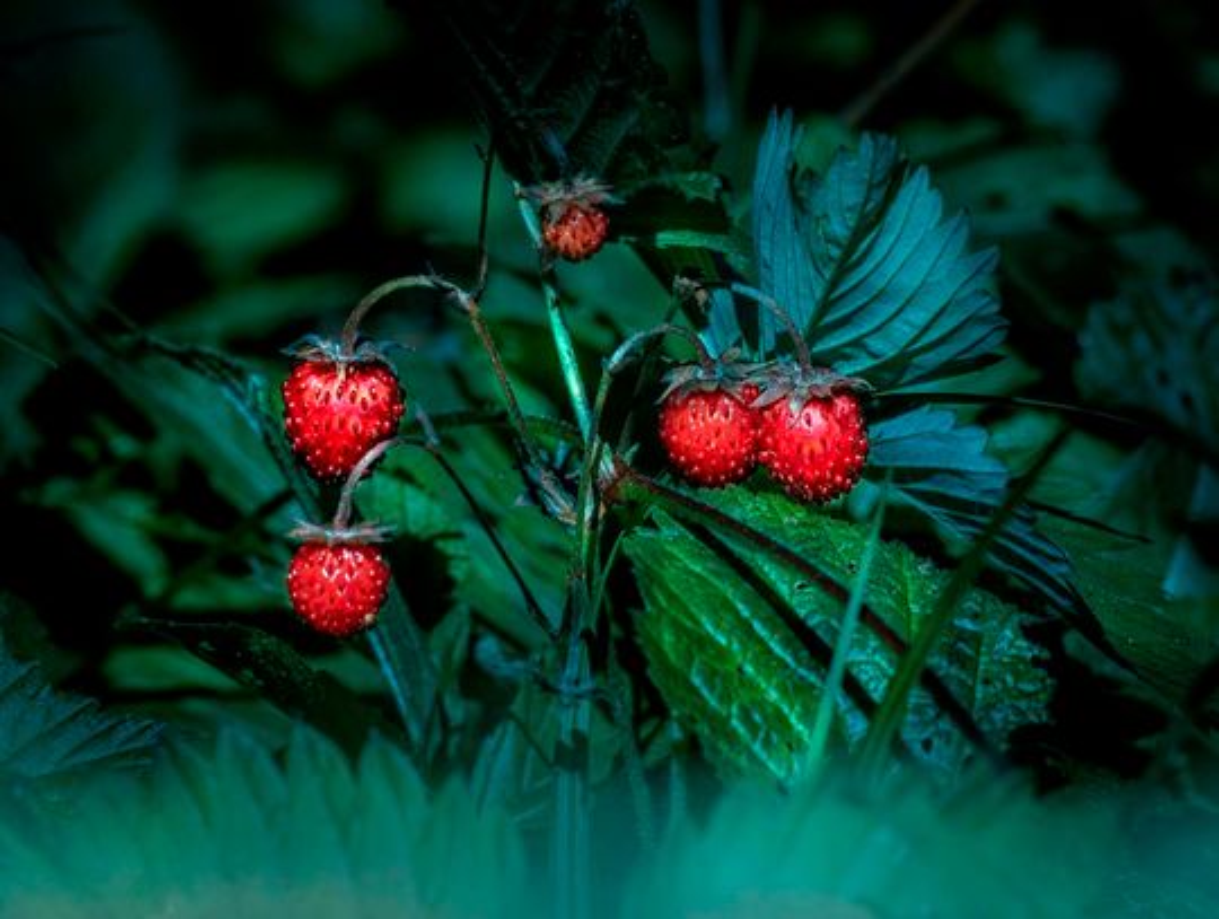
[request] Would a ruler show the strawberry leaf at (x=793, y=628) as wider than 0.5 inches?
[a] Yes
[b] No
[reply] [a]
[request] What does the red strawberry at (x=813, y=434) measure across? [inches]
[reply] 0.5 inches
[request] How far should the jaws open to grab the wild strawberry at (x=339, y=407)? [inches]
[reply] 0.5 inches
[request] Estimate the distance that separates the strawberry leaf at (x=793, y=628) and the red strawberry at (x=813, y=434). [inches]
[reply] 0.8 inches
